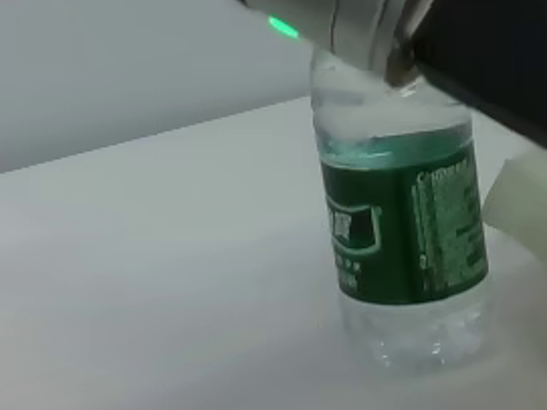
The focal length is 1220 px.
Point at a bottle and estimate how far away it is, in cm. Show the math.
Position in the image: (406, 231)
Endpoints: (328, 214), (478, 195)
Size in the image = sqrt((478 - 328)^2 + (214 - 195)^2) = 151 px
True size: about 5.7 cm
Depth = focal length * true size / size in the image = 1220 * 5.7 / 151 = 46.1 cm
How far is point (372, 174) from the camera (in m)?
0.447
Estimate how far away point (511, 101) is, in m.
0.296
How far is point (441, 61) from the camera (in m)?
0.302
